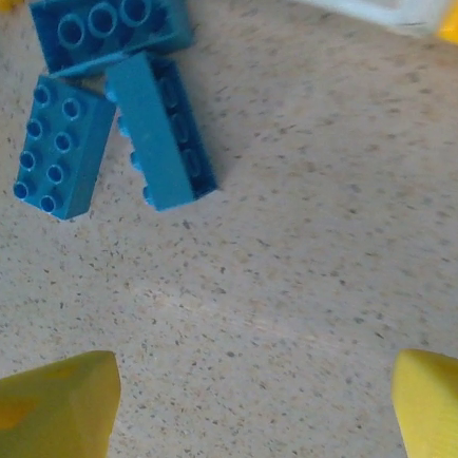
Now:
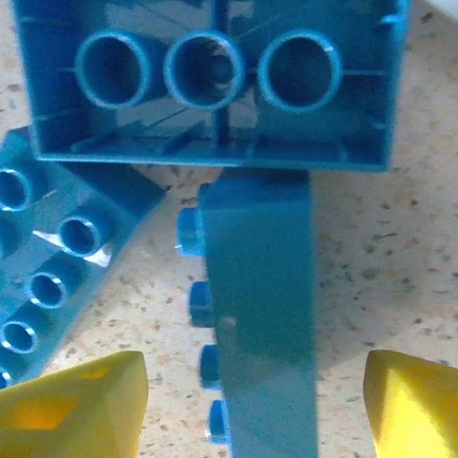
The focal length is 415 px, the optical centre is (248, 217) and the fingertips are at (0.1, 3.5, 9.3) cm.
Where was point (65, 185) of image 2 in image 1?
[63, 90]
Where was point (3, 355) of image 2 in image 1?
[49, 189]
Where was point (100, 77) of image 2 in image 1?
[68, 36]
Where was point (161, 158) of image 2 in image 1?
[92, 61]
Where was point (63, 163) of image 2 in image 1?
[60, 78]
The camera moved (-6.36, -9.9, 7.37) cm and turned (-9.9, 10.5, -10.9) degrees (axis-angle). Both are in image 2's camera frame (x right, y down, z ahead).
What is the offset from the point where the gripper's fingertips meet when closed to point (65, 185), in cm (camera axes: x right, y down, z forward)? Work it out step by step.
Match in image 1: (63, 90)
Lens distortion: small
Corrected for the turn = (63, 90) rotated by (9.9, -10.5, 10.9) degrees = (-17, -61)
Shift in y = -61 − 185 = -246 px
Pixels from centre = -61 − 217 = -278 px
Depth = (focal length × move down − pixels from centre × move ahead) / shift = (415 × (-9.9) − (-278) × 7.37) / (-246) = (-4108.5 − (-2048.86)) / (-246) = -2059.64 / (-246) = 8.4 cm
Right of the camera = (x − centre x) × depth / focal length = (65 − 248) × 8.4 / 415 = -3.7 cm
Down from the camera = (y − centre y) × depth / focal length = (185 − 217) × 8.4 / 415 = -0.6 cm
From the fingertips = (right, down, depth) − fingertips = (-3.7, -0.6, 8.4) − (0.1, 3.5, 9.3) = (-3.8, -4.1, -0.9) cm
Between the fingers? no
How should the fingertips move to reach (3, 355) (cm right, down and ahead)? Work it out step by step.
Match in image 1: (49, 189)
Lens distortion: small
Corrected for the turn = (49, 189) rotated by (9.9, -10.5, 10.9) degrees = (-47, 56)
Shift in y = 56 − 355 = -299 px
Pixels from centre = 56 − 217 = -161 px
Depth = (focal length × move down − pixels from centre × move ahead) / shift = (415 × (-9.9) − (-161) × 7.37) / (-299) = (-4108.5 − (-1186.57)) / (-299) = -2921.93 / (-299) = 9.8 cm
Right of the camera = (x − centre x) × depth / focal length = (3 − 248) × 9.8 / 415 = -5.8 cm
Down from the camera = (y − centre y) × depth / focal length = (355 − 217) × 9.8 / 415 = 3.3 cm
From the fingertips = (right, down, depth) − fingertips = (-5.8, 3.3, 9.8) − (0.1, 3.5, 9.3) = (-5.9, -0.2, 0.5) cm
Between the fingers? no
